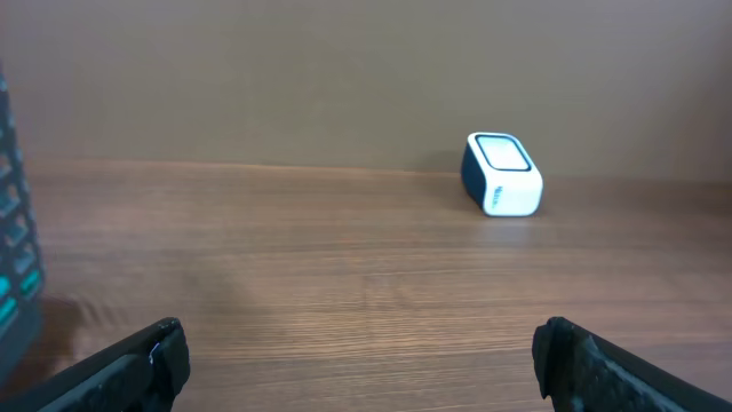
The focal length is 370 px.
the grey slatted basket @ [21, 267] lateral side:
Left.
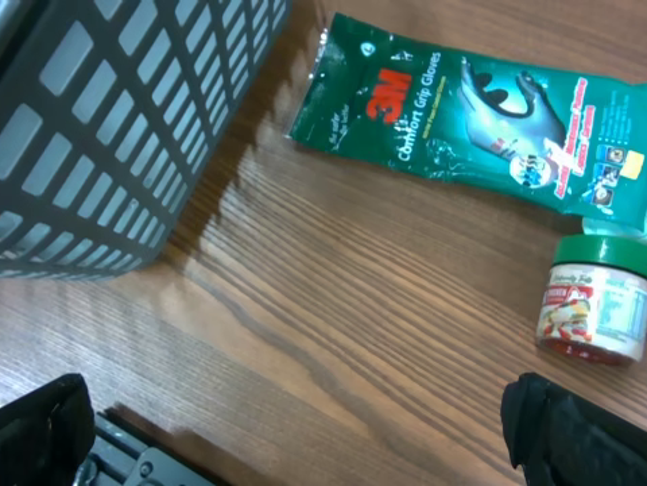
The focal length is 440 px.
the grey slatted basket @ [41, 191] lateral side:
Left.
